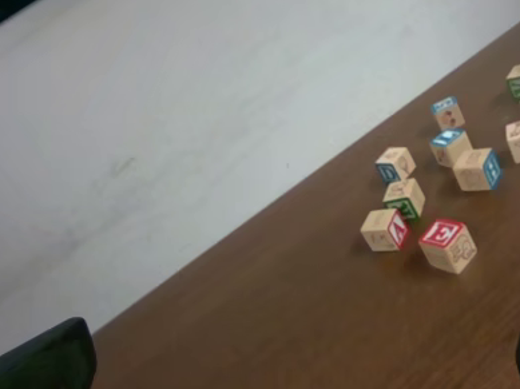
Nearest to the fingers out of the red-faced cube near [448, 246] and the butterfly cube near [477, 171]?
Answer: the red-faced cube
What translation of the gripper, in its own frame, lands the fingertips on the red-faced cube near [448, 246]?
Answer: right by 11.1 cm; down by 12.3 cm; forward by 21.8 cm
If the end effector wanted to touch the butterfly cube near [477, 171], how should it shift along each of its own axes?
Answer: right by 16.0 cm; down by 9.7 cm; forward by 30.4 cm
